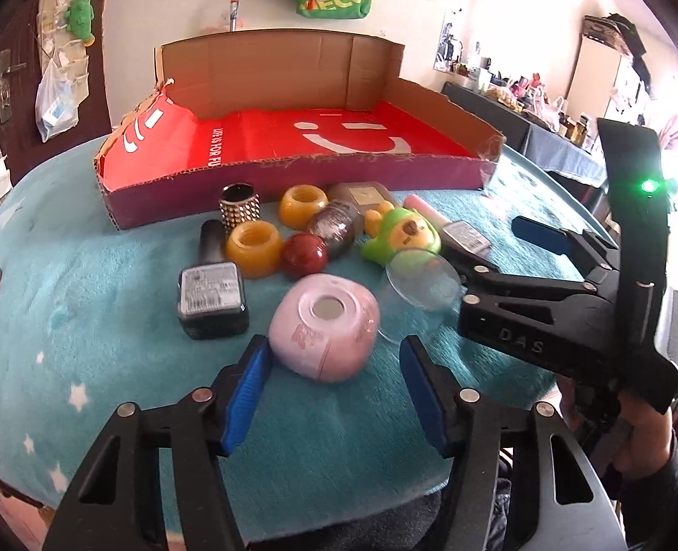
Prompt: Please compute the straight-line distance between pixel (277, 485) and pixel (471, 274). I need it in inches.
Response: 5.3 in

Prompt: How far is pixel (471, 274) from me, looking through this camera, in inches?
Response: 5.2 in

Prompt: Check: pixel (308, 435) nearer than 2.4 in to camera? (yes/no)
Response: No

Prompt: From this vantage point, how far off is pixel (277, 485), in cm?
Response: 8.3 cm

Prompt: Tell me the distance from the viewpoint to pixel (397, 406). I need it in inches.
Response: 4.4 in

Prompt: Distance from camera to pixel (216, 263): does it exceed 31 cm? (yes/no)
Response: No

